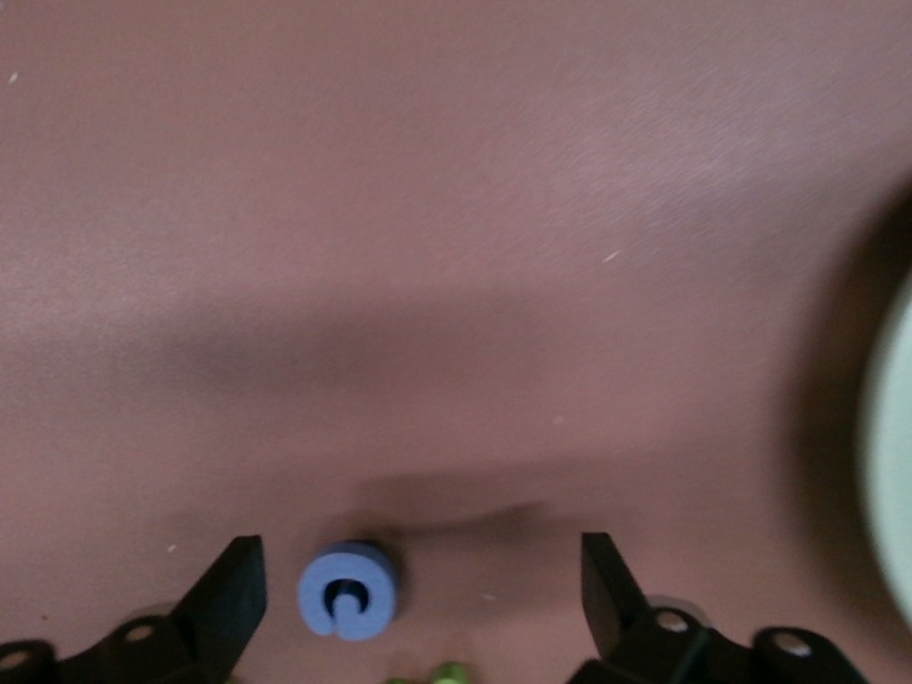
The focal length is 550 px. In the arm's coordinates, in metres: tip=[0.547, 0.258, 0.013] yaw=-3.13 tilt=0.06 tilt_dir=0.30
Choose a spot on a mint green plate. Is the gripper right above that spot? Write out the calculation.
Mint green plate: pixel (888, 392)
Spot straight below the gripper: (428, 519)
Error right in the picture ≈ 0.123 m
Error up in the picture ≈ 0.049 m
Picture right, in the arm's axes = (cos(yaw), sin(yaw)) = (cos(-3.13), sin(-3.13)) = (-1.000, -0.012)
Picture up, in the arm's axes = (-sin(yaw), cos(yaw)) = (0.012, -1.000)
Move = error right * picture right + error up * picture up = 0.123 * (-1.000, -0.012) + 0.049 * (0.012, -1.000) = (-0.122, -0.050) m
Target = tip + move = (0.547, 0.258) + (-0.122, -0.050) = (0.425, 0.208) m
Length of the move = sqrt((-0.122)^2 + (-0.050)^2) = 0.132 m
Lined up (within 0.02 m)? 0.132 >= 0.02, so no
